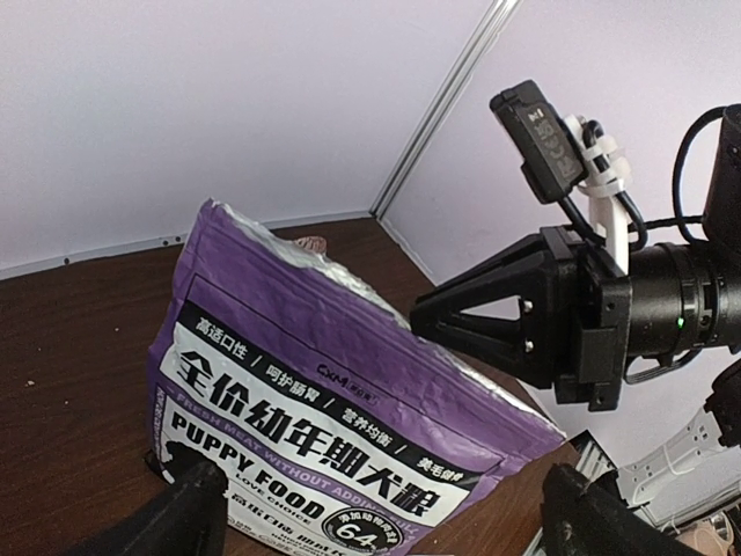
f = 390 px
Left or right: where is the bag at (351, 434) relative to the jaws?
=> Should be left.
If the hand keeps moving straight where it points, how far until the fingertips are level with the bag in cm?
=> Around 10.9 cm forward.
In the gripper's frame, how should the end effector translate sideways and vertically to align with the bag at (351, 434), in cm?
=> The gripper should go 2.0 cm left and 8.9 cm down.
